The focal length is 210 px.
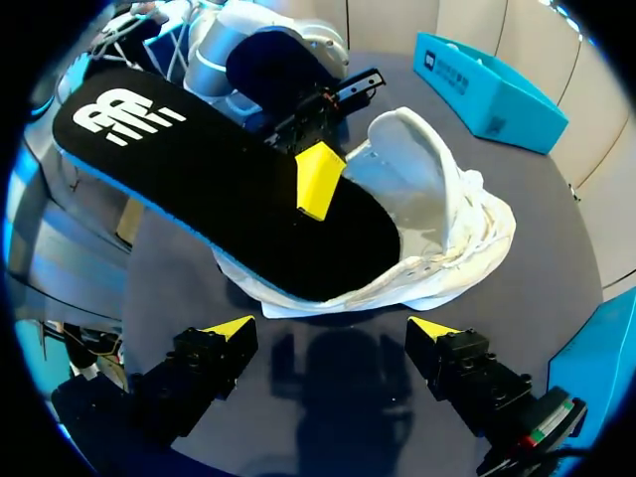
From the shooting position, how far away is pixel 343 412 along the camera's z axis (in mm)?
154

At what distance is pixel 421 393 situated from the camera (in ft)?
0.51

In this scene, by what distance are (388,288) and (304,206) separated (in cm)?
7.8

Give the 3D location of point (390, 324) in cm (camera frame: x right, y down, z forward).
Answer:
(5.6, 7.7, 18.7)

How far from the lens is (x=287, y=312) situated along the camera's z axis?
0.18 m

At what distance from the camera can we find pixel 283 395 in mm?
164

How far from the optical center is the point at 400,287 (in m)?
0.14

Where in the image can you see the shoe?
[447,214]

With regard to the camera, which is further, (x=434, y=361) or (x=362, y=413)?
(x=362, y=413)

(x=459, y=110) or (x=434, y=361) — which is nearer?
(x=434, y=361)

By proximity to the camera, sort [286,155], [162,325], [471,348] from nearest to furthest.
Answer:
[471,348] → [286,155] → [162,325]

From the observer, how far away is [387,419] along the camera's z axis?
14.7 centimetres

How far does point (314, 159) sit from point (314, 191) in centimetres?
1.8

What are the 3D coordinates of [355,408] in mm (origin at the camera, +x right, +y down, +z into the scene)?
(22, 158, 155)

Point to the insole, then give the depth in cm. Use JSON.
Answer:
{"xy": [219, 189], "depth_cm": 7.2}

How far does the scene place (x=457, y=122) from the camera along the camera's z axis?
31.1cm

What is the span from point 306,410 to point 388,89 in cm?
57.0

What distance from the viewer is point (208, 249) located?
0.758 ft

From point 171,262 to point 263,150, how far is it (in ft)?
0.80
